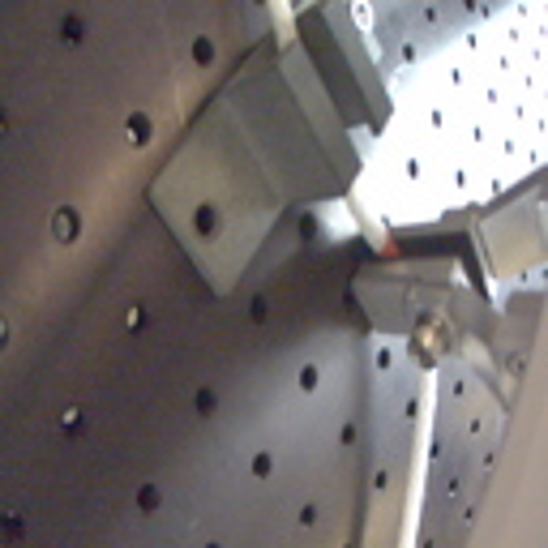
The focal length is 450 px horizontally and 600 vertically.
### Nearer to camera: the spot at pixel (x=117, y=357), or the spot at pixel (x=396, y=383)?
the spot at pixel (x=117, y=357)

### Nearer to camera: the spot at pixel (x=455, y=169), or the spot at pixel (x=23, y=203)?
the spot at pixel (x=23, y=203)

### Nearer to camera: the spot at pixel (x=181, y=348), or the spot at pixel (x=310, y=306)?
the spot at pixel (x=181, y=348)

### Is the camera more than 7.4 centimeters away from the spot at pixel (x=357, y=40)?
yes

